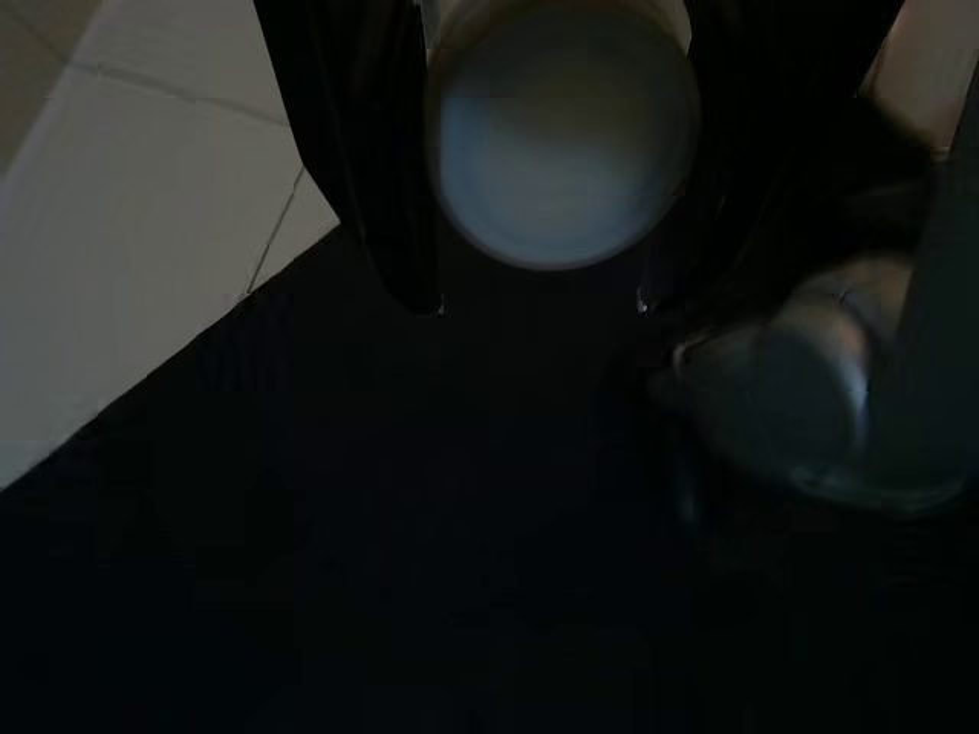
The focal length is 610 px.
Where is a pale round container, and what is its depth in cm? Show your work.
Location: (566, 103)
Endpoints: (427, 135), (696, 135)
Apparent span = 696 − 427 = 269 px
Real span ≈ 3.6 cm
Depth = focal length × real span ÷ apparent span = 610 × 3.6 ÷ 269 = 8.2 cm
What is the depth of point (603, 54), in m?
0.075
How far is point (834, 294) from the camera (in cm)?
24.7
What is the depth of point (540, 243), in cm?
9.5
